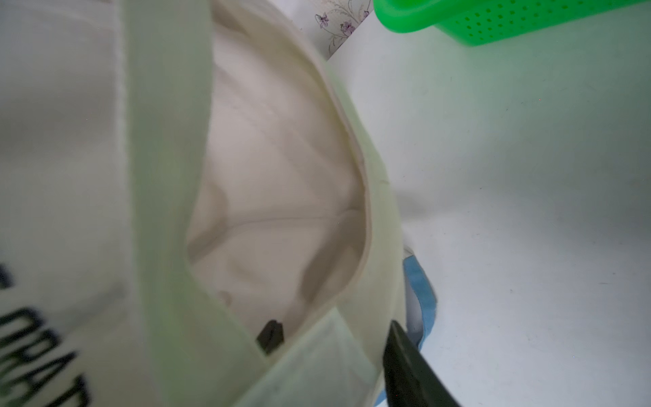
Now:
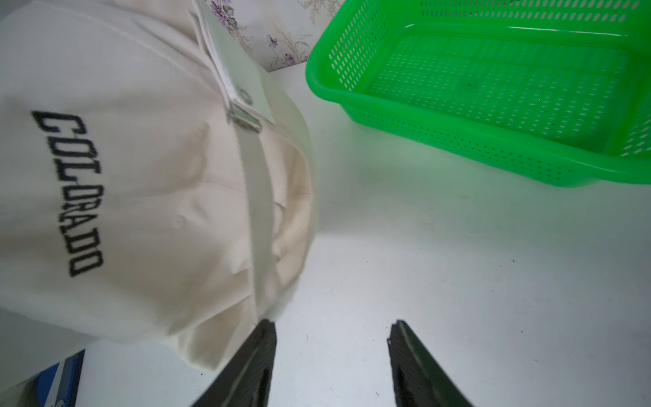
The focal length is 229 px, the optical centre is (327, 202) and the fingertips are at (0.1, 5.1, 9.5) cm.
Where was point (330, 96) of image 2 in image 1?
[417, 21]
